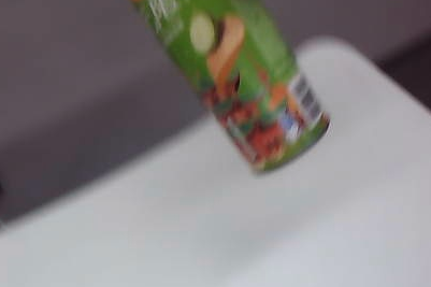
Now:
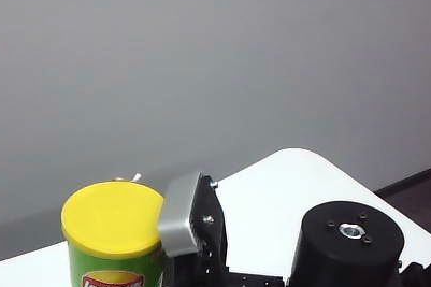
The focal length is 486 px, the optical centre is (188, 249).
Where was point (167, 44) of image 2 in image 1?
out of view
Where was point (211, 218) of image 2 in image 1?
moved
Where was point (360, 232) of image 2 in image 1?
moved
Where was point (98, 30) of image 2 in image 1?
out of view
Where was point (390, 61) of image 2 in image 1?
out of view
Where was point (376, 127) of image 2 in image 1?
out of view
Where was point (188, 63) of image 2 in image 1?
out of view
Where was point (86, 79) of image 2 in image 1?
out of view
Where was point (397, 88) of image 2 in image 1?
out of view
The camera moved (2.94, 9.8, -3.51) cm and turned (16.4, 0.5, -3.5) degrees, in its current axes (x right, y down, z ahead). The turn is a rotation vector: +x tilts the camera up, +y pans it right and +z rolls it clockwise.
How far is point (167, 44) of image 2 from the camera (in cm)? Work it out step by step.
In image 1: out of view, so can't triangulate
Depth ~ 86.2 cm
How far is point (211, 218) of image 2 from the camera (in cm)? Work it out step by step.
In image 1: it moved, so can't triangulate
Depth ~ 28.7 cm
